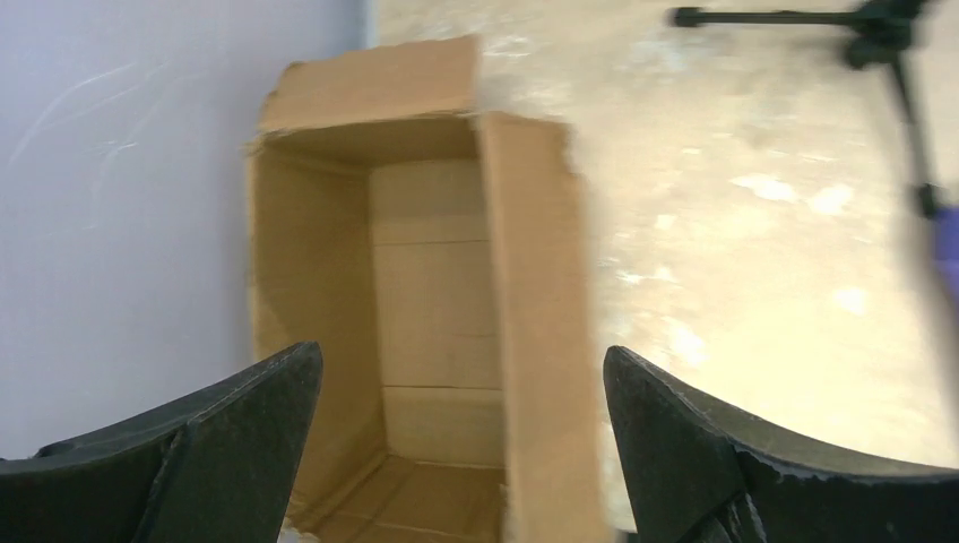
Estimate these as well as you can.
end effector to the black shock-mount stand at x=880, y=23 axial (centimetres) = 22
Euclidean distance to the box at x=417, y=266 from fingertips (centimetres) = 25
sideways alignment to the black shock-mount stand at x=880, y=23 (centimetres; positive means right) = 24
